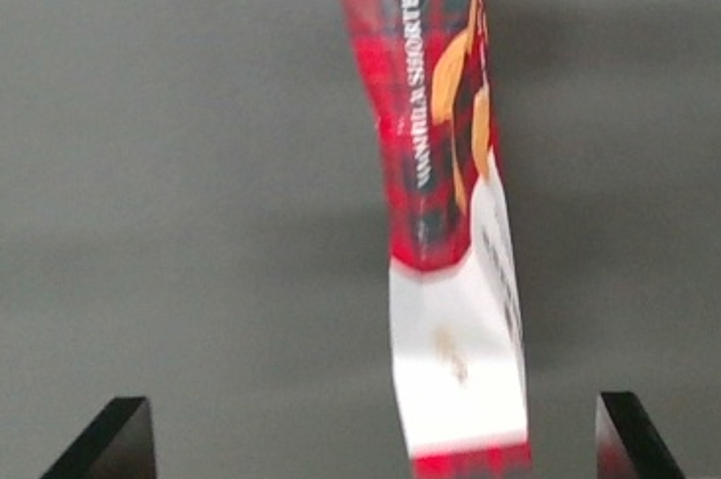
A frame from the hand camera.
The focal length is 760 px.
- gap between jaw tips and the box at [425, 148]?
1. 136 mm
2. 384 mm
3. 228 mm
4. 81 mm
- 4. 81 mm
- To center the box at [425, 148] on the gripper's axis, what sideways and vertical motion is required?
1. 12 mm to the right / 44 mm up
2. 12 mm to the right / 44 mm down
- 1. 12 mm to the right / 44 mm up
